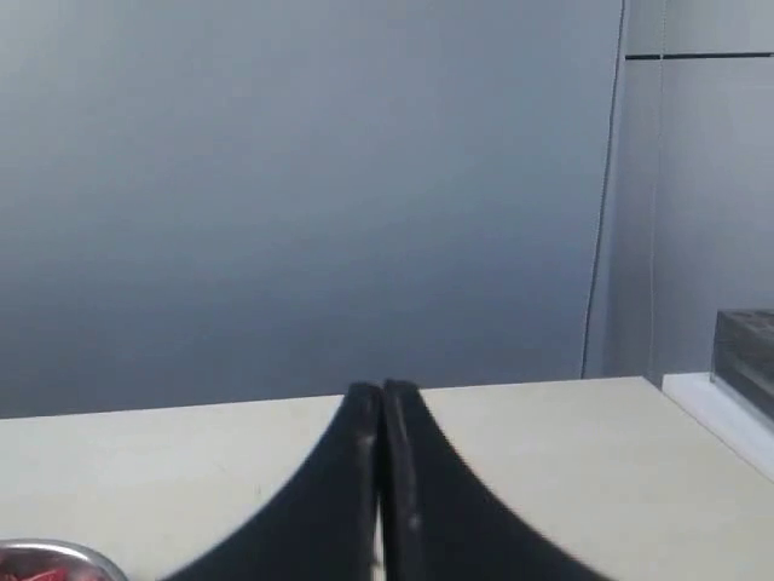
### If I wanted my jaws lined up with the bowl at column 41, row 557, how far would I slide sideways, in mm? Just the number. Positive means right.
-234

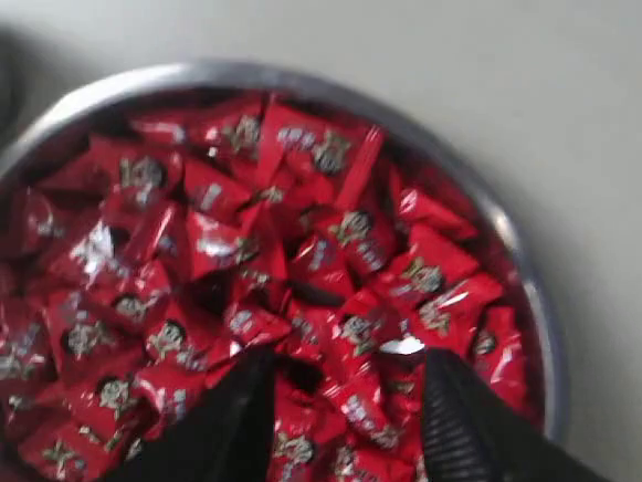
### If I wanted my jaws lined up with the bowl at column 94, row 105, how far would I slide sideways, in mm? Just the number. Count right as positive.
-86

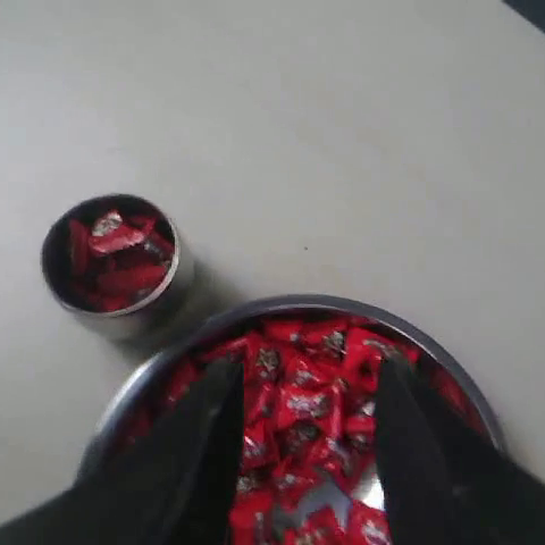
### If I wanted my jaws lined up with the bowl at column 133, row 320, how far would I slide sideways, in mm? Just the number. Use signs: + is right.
-90

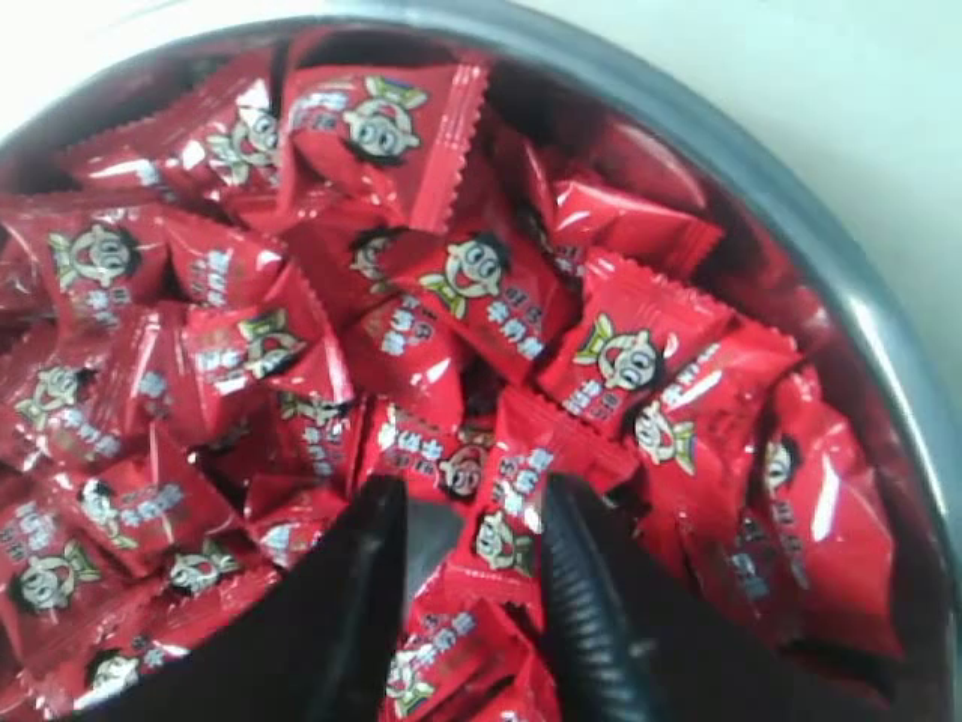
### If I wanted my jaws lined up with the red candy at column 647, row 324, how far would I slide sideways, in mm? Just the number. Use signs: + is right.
31

